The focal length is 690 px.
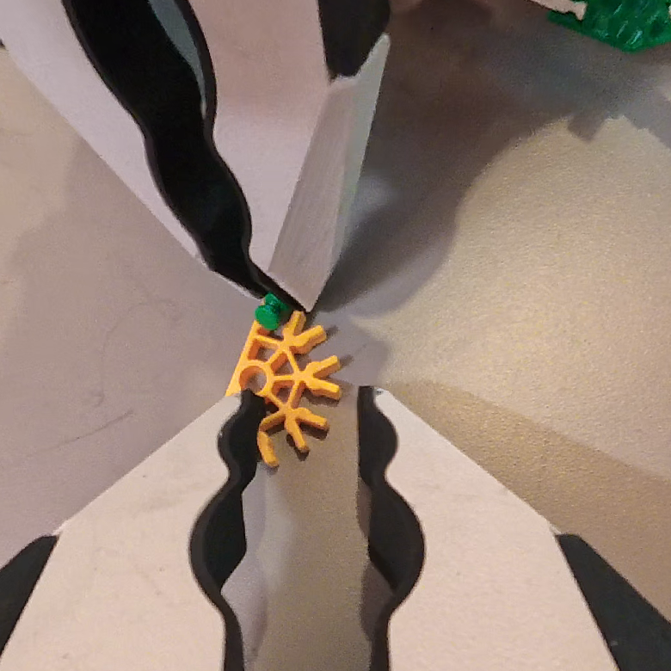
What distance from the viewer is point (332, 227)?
0.130m

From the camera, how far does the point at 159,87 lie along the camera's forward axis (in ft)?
0.404

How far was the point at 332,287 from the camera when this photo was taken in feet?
0.543

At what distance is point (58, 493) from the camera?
156 millimetres

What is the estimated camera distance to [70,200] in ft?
0.599

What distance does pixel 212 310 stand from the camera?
16.7 cm

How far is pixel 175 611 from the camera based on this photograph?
7.7cm

